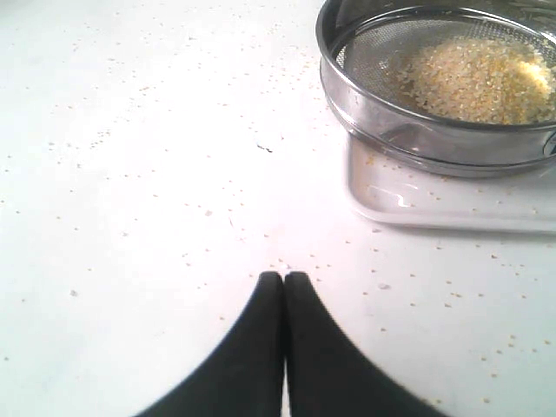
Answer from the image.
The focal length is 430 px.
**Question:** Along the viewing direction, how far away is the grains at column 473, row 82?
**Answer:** Somewhere near 30.2 centimeters.

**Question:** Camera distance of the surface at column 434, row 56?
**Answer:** About 33.1 centimeters.

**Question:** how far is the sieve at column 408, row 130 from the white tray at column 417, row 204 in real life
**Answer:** They're about 5.0 centimeters apart.

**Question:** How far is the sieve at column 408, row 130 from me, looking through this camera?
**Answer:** The sieve at column 408, row 130 sits about 25.5 centimeters away.

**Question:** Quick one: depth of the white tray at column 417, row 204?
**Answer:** 27.5 centimeters from the camera.

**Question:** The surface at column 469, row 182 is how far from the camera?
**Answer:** 27.9 centimeters or so.

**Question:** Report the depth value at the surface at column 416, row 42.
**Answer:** About 36.7 centimeters from the camera.

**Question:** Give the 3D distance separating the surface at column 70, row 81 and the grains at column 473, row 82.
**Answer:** Close to 34.3 centimeters.

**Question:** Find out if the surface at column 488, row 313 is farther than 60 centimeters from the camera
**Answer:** no

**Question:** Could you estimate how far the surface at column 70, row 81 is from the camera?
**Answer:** It's roughly 39.8 centimeters from the lens.

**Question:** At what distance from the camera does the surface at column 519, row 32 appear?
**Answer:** Around 36.1 centimeters.

